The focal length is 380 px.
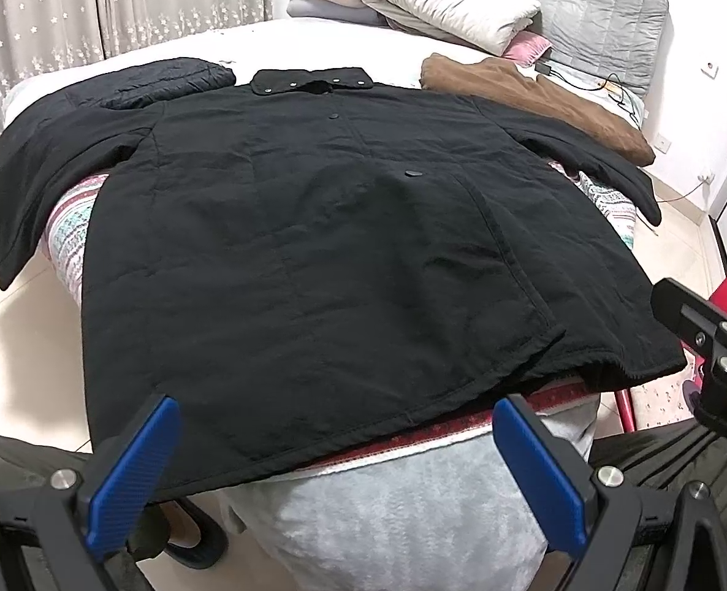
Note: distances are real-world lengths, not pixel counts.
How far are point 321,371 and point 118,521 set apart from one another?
13.2 centimetres

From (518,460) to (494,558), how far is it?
0.12m

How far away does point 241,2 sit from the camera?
203.7cm

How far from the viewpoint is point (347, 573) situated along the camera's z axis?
0.15m

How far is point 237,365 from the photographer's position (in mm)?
184

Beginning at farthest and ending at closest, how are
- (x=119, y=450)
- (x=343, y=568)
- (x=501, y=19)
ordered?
(x=501, y=19) → (x=343, y=568) → (x=119, y=450)

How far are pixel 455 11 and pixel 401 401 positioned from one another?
65.88 inches

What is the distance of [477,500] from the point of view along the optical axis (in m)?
0.17

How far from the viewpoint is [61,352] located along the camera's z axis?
0.66m

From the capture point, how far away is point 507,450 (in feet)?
0.33

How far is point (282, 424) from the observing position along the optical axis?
0.17m

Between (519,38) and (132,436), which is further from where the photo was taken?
(519,38)

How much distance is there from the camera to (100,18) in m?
1.32

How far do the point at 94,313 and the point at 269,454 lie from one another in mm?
140

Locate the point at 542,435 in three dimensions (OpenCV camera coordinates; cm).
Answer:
(4.7, 3.6, 8.6)

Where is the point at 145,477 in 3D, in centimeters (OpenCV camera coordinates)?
(-5.7, 4.8, 7.9)

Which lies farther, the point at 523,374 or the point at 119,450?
the point at 523,374
